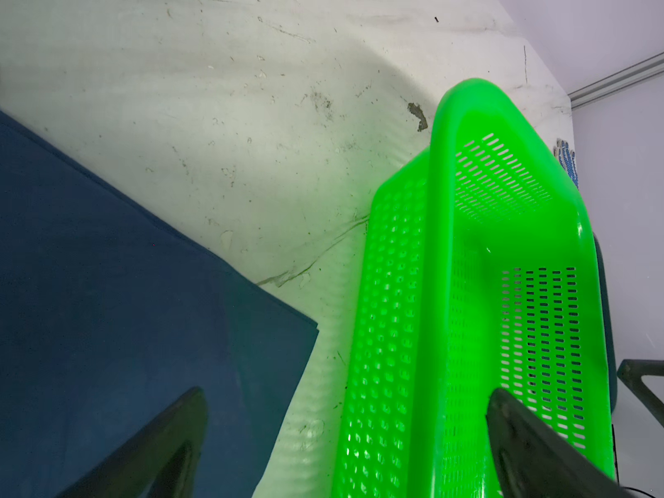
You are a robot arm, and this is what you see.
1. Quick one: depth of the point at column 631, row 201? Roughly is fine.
23in or so.
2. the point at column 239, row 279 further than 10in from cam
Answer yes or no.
no
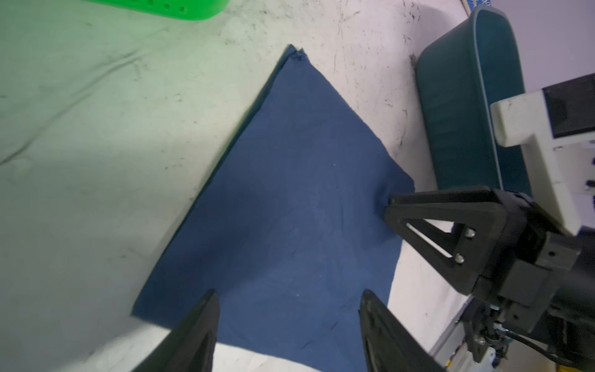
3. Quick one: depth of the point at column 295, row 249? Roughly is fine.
6in or so.
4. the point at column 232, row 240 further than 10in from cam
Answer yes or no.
no
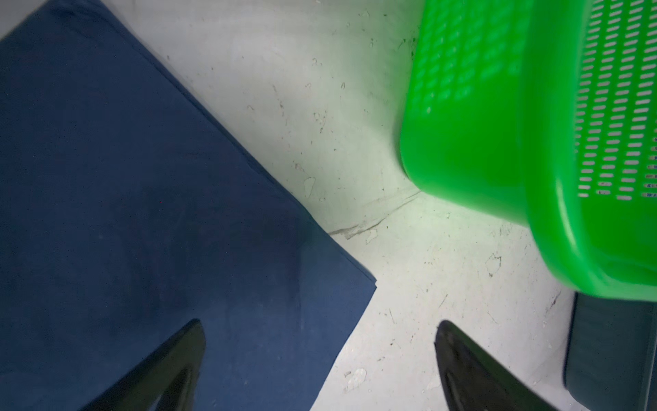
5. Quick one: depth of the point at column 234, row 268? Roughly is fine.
5in or so.
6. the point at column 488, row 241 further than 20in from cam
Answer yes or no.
no
